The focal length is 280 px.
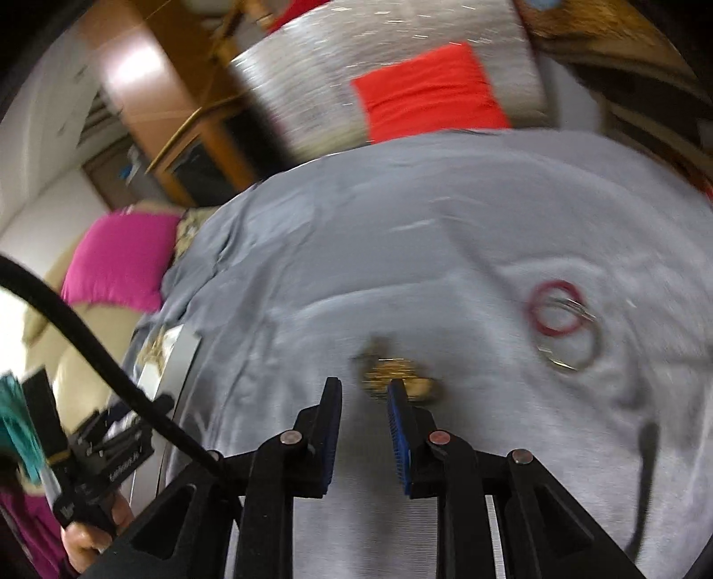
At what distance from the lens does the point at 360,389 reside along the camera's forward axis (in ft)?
0.740

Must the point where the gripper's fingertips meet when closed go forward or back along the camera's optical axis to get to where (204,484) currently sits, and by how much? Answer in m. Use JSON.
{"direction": "back", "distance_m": 0.073}

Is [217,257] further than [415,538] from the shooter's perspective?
Yes

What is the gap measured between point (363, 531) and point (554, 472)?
0.131 m

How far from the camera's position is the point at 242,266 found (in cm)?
54.3

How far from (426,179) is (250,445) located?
1.576 feet

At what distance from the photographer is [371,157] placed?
1.901 ft

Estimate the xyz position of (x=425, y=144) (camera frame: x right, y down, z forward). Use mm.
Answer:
(153, -396, 540)

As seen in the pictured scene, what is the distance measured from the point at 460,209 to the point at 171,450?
0.516 meters

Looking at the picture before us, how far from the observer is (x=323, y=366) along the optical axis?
0.864 ft

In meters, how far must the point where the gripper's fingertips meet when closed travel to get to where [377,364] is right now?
0.103

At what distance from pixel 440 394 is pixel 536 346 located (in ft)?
0.266

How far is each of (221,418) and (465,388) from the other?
0.855 ft

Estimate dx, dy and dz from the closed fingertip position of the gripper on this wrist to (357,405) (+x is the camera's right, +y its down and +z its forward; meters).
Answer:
(-0.003, 0.039, 0.087)

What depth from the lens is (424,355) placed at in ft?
0.713

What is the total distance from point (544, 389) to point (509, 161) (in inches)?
15.74

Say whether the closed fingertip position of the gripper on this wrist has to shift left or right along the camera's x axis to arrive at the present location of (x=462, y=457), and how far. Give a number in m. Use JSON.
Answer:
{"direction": "right", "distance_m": 0.029}

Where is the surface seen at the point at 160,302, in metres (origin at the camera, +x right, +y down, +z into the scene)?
(-0.527, -0.030, 0.582)

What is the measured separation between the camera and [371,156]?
1.912ft

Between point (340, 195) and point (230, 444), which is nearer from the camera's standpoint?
point (230, 444)

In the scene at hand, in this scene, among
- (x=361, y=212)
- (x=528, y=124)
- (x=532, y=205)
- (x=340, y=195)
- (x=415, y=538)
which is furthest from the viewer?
(x=528, y=124)

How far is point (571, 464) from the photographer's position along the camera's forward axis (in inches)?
4.37

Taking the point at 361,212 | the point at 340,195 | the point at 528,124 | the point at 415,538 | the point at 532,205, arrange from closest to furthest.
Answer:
the point at 415,538
the point at 532,205
the point at 361,212
the point at 340,195
the point at 528,124

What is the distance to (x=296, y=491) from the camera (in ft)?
0.221

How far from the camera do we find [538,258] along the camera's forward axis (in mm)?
221

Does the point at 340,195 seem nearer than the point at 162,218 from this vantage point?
Yes

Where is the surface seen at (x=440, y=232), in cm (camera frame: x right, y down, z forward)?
(9.7, -9.8, 31.2)
